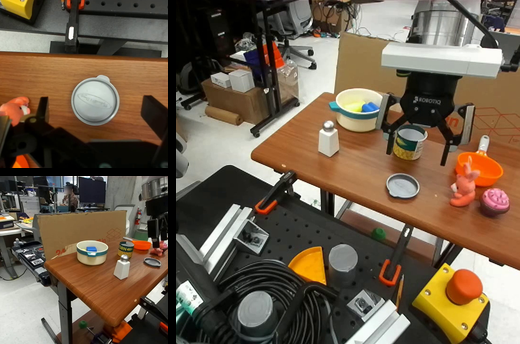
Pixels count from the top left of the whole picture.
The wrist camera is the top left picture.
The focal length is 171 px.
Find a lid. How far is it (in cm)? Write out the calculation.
Pixel: (94, 116)
Edge pixels: (87, 78), (103, 124)
Apparent span = sqrt((103 - 87)^2 + (124 - 78)^2) = 49 px
True span ≈ 6.9 cm
Depth = focal length * true span / apparent span = 171 * 6.9 / 49 = 24.1 cm
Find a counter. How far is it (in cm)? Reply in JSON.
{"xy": [46, 70], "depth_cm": 26.1}
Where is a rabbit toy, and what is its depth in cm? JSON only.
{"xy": [13, 110], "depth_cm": 20.4}
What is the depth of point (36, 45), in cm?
104.9
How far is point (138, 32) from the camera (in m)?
0.292
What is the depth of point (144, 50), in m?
0.887
